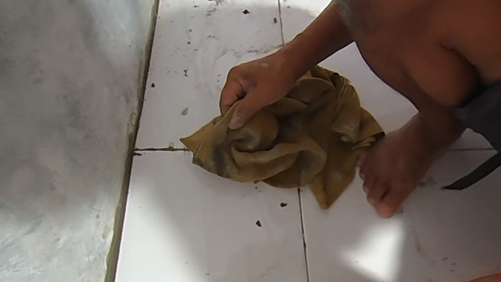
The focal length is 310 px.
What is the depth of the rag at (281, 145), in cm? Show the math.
Endpoints: (207, 171), (348, 79)
True size ≈ 24.3 cm
Apparent size = √((348 − 207)² + (171 − 79)²) = 168 px
Distance from the camera = focal length × true size / apparent size = 310 × 24.3 / 168 = 44.8 cm
